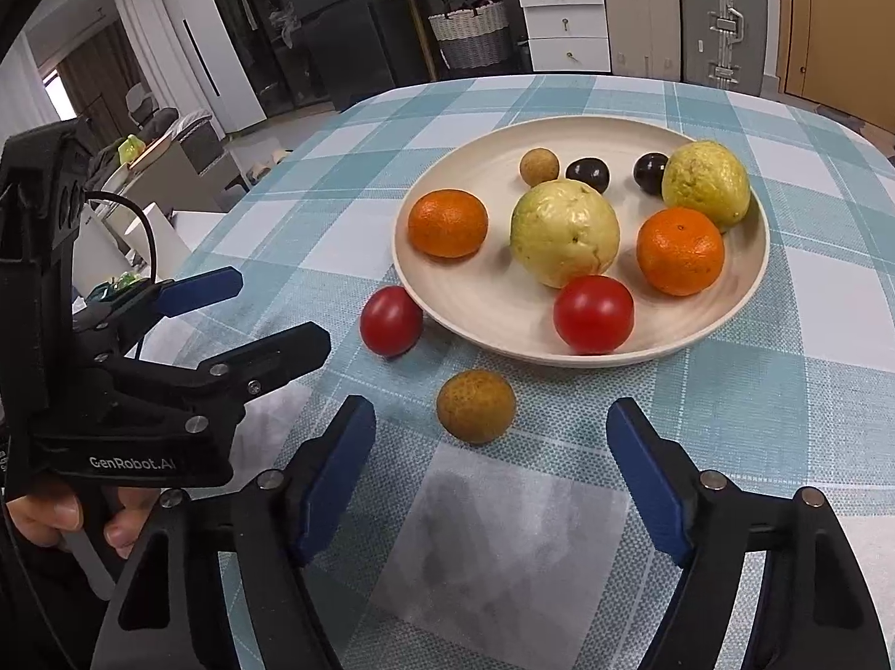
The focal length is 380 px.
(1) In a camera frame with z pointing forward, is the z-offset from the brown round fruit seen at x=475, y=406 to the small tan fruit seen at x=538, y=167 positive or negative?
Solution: Positive.
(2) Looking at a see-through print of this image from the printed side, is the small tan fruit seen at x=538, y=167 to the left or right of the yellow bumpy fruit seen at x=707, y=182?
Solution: Left.
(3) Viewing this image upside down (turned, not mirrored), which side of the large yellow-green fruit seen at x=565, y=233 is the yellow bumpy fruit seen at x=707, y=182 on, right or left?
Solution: Left.
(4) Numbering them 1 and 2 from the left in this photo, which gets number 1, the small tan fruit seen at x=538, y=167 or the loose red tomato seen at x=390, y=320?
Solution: The loose red tomato.
